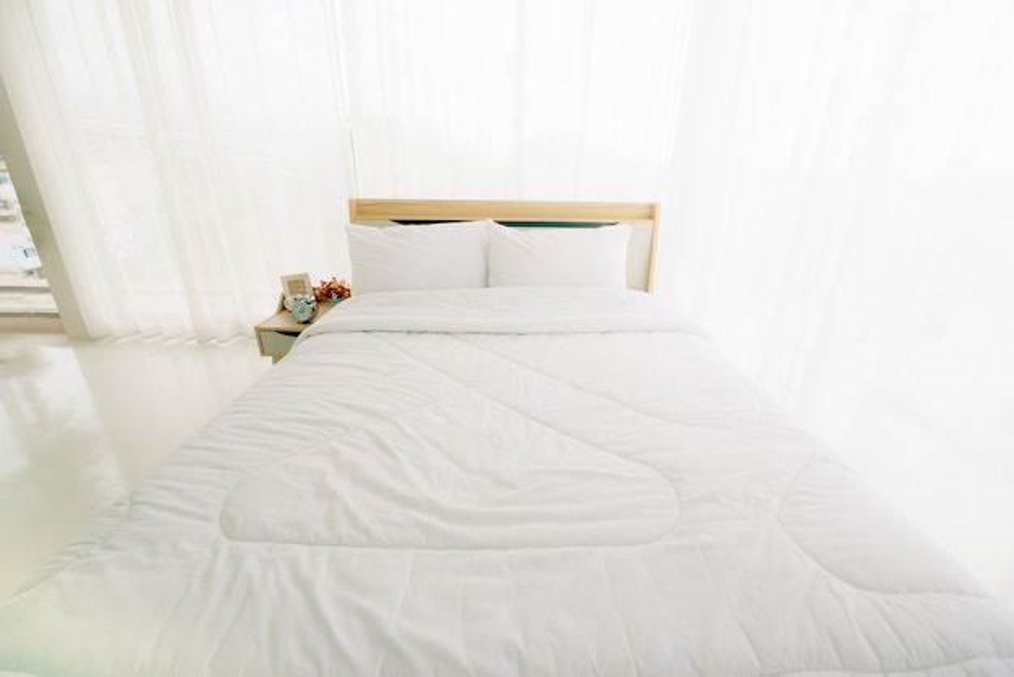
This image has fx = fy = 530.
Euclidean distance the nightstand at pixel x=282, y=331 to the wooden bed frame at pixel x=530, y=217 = 141 cm
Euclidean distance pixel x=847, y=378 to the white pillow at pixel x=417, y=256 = 193 cm
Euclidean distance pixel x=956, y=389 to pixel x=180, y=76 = 381 cm
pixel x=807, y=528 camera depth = 125 cm
